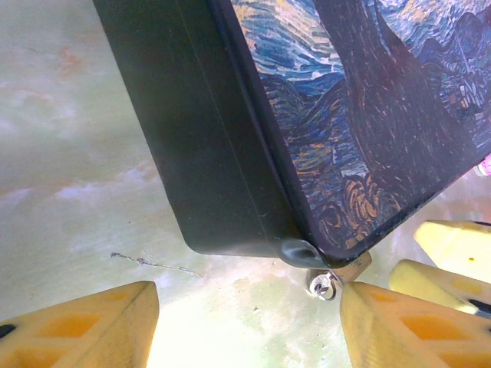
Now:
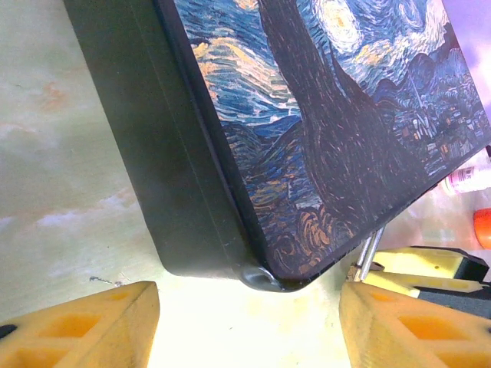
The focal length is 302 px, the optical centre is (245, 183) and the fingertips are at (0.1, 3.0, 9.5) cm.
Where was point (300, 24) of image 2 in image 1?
out of view
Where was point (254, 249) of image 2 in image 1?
[296, 219]
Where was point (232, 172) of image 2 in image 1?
[273, 132]
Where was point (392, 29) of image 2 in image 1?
out of view
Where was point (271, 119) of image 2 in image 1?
[313, 75]
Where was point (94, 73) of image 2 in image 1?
[112, 36]
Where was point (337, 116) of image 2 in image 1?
[381, 77]
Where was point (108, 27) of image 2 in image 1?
out of view
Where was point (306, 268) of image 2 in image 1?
[353, 243]
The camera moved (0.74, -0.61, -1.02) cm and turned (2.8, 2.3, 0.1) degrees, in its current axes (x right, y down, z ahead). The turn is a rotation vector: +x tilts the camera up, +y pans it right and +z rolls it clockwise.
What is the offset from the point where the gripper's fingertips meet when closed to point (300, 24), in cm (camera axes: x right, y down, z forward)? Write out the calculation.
Match in image 1: out of view, so can't triangulate
Depth ≈ 11.8 cm
Right of the camera = (x − centre x) × depth ÷ focal length = (300 − 245) × 11.8 ÷ 302 = 2.1 cm
Down from the camera = (y − centre y) × depth ÷ focal length = (24 − 183) × 11.8 ÷ 302 = -6.2 cm
From the fingertips = (right, down, depth) − fingertips = (2.1, -6.2, 11.8) − (0.1, 3.0, 9.5) = (2.0, -9.2, 2.3) cm
Is that point where the fingertips would close? no
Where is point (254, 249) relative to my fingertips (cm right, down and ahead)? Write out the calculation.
Match in image 1: (296, 219)
Lens distortion: small
With the camera's turn undone = (296, 219) rotated by (-2.8, -2.3, -0.1) degrees = (284, 234)
Parallax in x = 284 − 254 = 30 px
Pixels from centre = 284 − 245 = 39 px
Depth = (focal length × move right − pixels from centre × move ahead) ÷ parallax = (302 × 0.74 − 39 × (-1.02)) ÷ 30 = (223.48 − (-39.78)) ÷ 30 = 263.26 ÷ 30 = 8.8 cm
Right of the camera = (x − centre x) × depth ÷ focal length = (254 − 245) × 8.8 ÷ 302 = 0.3 cm
Down from the camera = (y − centre y) × depth ÷ focal length = (249 − 183) × 8.8 ÷ 302 = 1.9 cm
From the fingertips = (right, down, depth) − fingertips = (0.3, 1.9, 8.8) − (0.1, 3.0, 9.5) = (0.2, -1.1, -0.7) cm
Is that point where the fingertips would close? maybe
